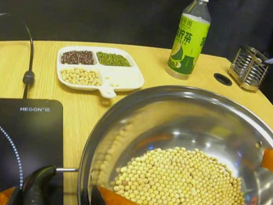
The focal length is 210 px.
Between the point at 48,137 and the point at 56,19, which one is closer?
the point at 48,137

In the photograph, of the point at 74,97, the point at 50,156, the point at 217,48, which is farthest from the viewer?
the point at 217,48

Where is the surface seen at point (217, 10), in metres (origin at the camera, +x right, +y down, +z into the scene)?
(0.300, -0.329, 0.594)

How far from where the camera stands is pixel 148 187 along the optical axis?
0.193 meters

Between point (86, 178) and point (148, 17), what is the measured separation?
1.874 feet

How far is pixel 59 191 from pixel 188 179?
0.139 meters

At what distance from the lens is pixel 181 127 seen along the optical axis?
10.00 inches

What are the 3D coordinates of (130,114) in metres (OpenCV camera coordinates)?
(-0.005, 0.014, 0.205)

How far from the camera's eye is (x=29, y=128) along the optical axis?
188 millimetres

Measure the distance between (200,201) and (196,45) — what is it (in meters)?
0.298

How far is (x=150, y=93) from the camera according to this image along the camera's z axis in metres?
0.222

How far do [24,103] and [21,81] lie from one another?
0.340 ft

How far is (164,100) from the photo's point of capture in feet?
0.755

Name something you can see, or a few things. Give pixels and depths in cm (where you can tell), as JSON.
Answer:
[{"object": "cable", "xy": [29, 77]}, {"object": "steel pot", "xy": [199, 116], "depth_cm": 25.3}]

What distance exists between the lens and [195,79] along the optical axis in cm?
44.8

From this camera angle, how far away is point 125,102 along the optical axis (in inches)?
7.93

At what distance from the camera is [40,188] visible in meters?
0.119
